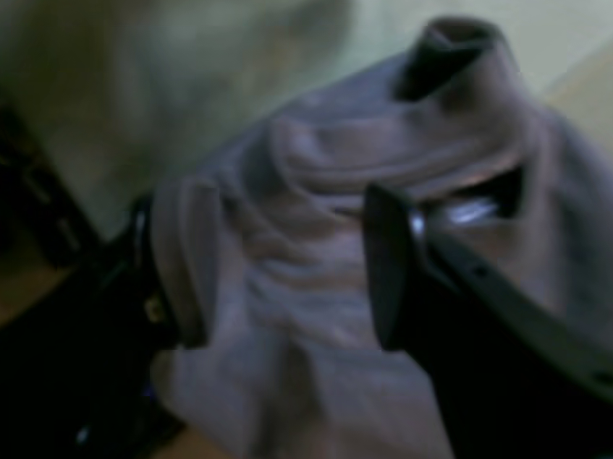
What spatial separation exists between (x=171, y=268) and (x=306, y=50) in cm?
17.1

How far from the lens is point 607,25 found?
0.750ft

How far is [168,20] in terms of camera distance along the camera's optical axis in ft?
0.700

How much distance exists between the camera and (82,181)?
20.1 cm

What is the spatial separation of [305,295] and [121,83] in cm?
15.1

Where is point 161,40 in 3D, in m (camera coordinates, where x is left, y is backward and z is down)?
(0.078, -0.212, -0.102)

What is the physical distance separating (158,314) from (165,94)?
0.157 m

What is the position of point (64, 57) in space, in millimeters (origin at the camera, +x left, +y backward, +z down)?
(129, -208, -92)

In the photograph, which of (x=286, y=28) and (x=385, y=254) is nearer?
(x=385, y=254)

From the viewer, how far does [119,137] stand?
0.205 metres

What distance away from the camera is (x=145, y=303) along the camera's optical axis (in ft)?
0.284

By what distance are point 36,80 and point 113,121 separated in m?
0.048

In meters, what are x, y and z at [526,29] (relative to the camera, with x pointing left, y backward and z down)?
(-0.120, -0.225, -0.110)

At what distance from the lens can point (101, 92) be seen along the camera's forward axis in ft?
0.680

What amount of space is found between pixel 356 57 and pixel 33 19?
175 millimetres

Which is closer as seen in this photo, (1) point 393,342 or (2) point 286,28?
(1) point 393,342

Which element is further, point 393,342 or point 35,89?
point 35,89

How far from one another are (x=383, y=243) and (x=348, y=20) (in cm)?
16.9

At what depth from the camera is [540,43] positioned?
0.736ft

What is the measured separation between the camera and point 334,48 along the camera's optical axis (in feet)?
0.718

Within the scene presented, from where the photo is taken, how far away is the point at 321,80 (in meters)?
0.217
